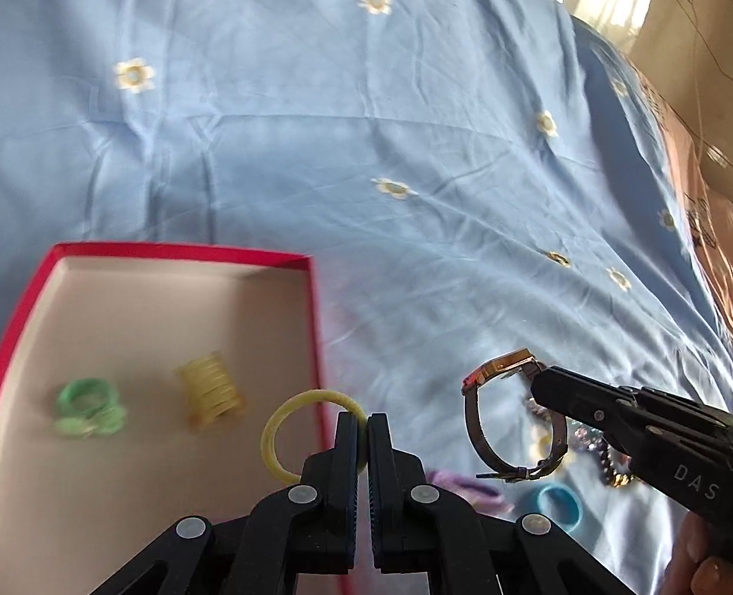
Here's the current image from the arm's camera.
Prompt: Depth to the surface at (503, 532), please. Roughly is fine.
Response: approx. 6 centimetres

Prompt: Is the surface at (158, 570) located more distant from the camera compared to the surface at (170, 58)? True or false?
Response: false

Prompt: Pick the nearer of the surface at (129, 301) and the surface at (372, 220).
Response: the surface at (129, 301)

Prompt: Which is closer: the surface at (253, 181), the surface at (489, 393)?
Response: the surface at (489, 393)

